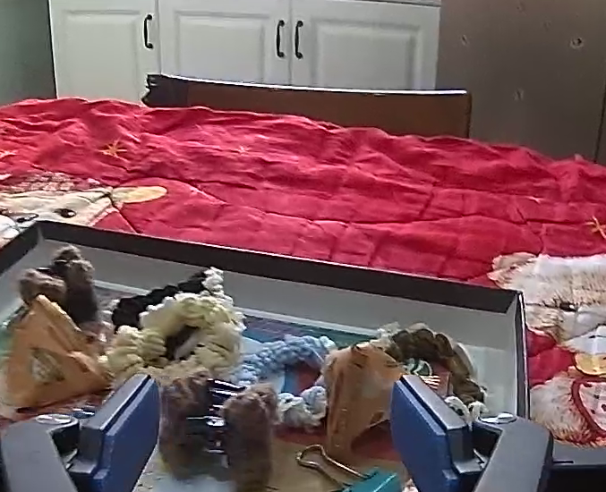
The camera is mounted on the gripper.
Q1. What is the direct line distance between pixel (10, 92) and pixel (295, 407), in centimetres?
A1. About 221.0 cm, straight-line.

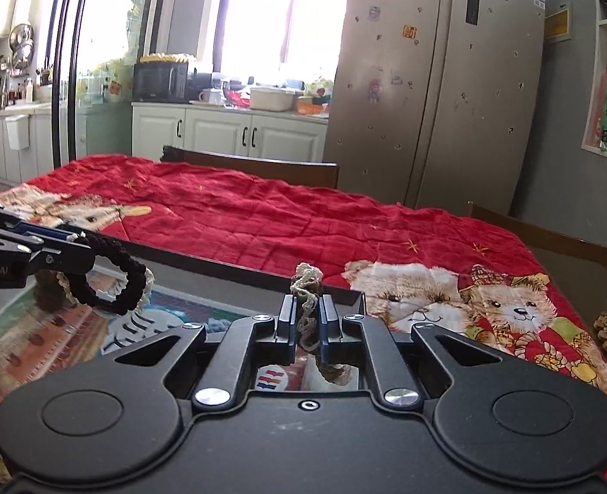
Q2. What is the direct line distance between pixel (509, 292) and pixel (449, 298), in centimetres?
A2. About 9.4 cm, straight-line.

